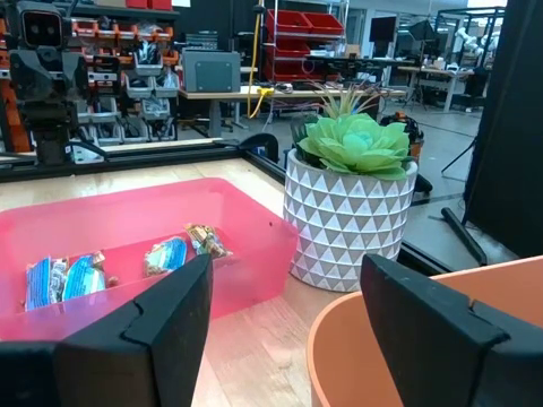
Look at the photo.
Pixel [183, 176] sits 669 mm from the camera.
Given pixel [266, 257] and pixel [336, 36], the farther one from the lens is pixel [336, 36].
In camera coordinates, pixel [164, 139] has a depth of 2330 mm.
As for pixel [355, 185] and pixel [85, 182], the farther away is pixel [85, 182].
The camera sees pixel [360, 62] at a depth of 4094 mm.
